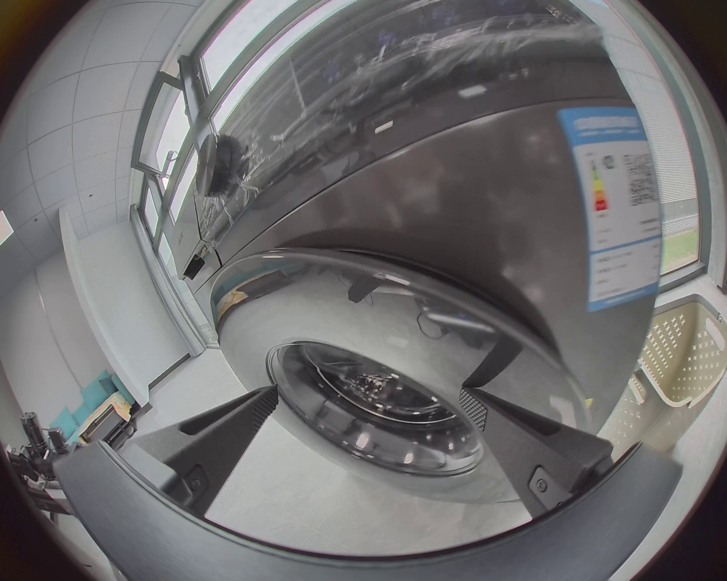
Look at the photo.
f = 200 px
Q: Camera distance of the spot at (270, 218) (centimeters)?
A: 13.7 cm
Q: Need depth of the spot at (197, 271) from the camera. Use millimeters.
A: 249 mm
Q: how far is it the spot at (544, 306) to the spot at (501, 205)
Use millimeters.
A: 63 mm
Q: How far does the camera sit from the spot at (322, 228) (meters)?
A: 0.125 m
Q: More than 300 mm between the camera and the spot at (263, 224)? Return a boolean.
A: False
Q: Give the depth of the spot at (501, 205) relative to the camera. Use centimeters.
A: 7.8 cm
